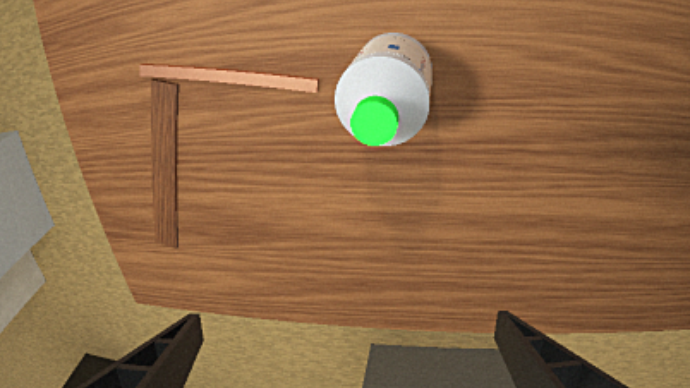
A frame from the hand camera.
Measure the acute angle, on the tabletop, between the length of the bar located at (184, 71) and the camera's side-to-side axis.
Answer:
5 deg
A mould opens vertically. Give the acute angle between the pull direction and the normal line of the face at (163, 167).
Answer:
0 deg
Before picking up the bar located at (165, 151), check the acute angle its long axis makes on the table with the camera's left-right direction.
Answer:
78 deg
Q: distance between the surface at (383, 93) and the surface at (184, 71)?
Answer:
9.6 inches
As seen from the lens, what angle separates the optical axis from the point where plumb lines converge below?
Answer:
32 deg
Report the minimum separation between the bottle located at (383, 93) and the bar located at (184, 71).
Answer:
1.5 inches
